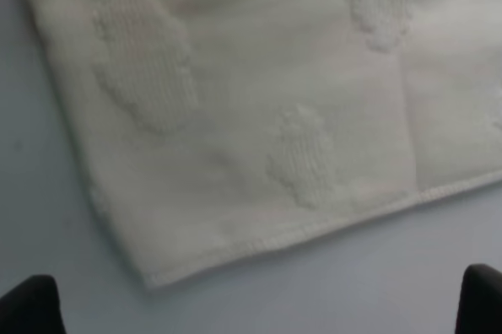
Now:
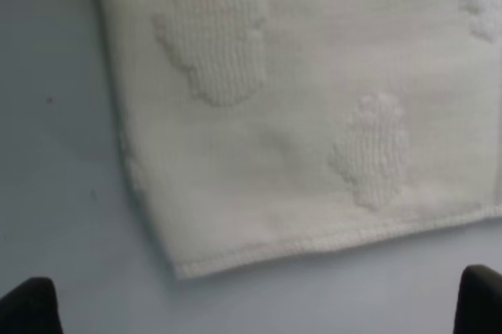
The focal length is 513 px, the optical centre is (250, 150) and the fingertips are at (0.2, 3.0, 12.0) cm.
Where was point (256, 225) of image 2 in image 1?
[210, 234]
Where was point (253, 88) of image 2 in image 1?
[189, 115]
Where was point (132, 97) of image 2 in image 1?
[86, 136]
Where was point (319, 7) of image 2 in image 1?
[233, 41]
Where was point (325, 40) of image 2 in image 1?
[243, 68]
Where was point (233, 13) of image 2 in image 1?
[161, 56]
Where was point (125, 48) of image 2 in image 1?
[75, 96]
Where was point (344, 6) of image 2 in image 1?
[254, 38]
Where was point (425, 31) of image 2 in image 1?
[328, 51]
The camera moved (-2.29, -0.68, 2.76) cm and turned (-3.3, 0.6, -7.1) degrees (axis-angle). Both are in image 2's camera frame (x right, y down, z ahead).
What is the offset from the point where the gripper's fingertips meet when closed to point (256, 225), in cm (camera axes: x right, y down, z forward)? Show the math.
Match in image 1: (210, 234)
Lens distortion: small
With the camera's turn undone = (210, 234) rotated by (3.3, -0.6, 7.1) degrees = (197, 198)
Shift in x = 197 - 256 = -59 px
Pixels from centre = 197 - 250 = -53 px
Depth = (focal length · move right - pixels from centre · move ahead) / shift = (513 · (-2.29) - (-53) · 2.76) / (-59) = (-1174.77 - (-146.28)) / (-59) = -1028.49 / (-59) = 17.4 cm
Right of the camera = (x - centre x) · depth / focal length = (256 - 250) · 17.4 / 513 = 0.2 cm
Down from the camera = (y - centre y) · depth / focal length = (225 - 150) · 17.4 / 513 = 2.5 cm
From the fingertips = (right, down, depth) - fingertips = (0.2, 2.5, 17.4) - (0.2, 3.0, 12.0) = (0.0, -0.5, 5.4) cm
Would the fingertips close on that exact spot? no
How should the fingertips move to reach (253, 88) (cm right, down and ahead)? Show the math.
Match in image 1: (189, 115)
Lens distortion: small
With the camera's turn undone = (189, 115) rotated by (3.3, -0.6, 7.1) degrees = (190, 77)
Shift in x = 190 - 253 = -63 px
Pixels from centre = 190 - 250 = -60 px
Depth = (focal length · move right - pixels from centre · move ahead) / shift = (513 · (-2.29) - (-60) · 2.76) / (-63) = (-1174.77 - (-165.6)) / (-63) = -1009.17 / (-63) = 16.0 cm
Right of the camera = (x - centre x) · depth / focal length = (253 - 250) · 16.0 / 513 = 0.1 cm
Down from the camera = (y - centre y) · depth / focal length = (88 - 150) · 16.0 / 513 = -1.9 cm
From the fingertips = (right, down, depth) - fingertips = (0.1, -1.9, 16.0) - (0.2, 3.0, 12.0) = (-0.1, -4.9, 4.0) cm
Would the fingertips close on that exact spot? no
